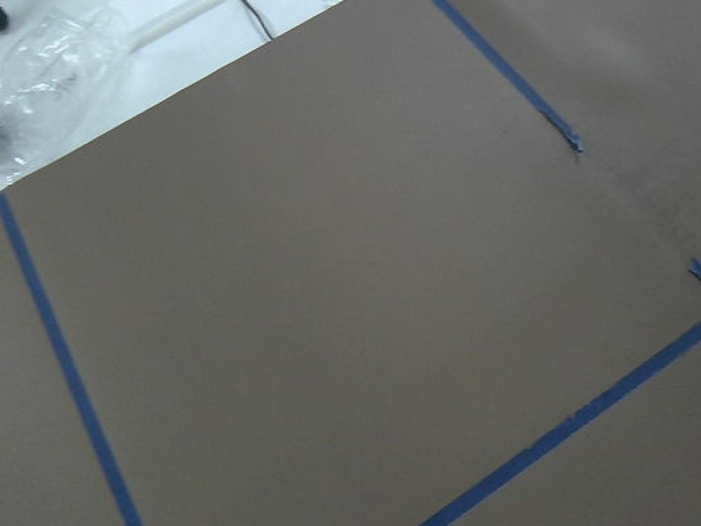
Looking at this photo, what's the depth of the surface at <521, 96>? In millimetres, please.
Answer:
490
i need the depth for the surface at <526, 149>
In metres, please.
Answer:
0.471
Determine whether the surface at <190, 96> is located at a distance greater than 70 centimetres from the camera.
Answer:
No.
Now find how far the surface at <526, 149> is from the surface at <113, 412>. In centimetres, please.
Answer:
35.5
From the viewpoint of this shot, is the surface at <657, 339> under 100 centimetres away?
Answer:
Yes.
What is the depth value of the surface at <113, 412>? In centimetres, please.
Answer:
43.0
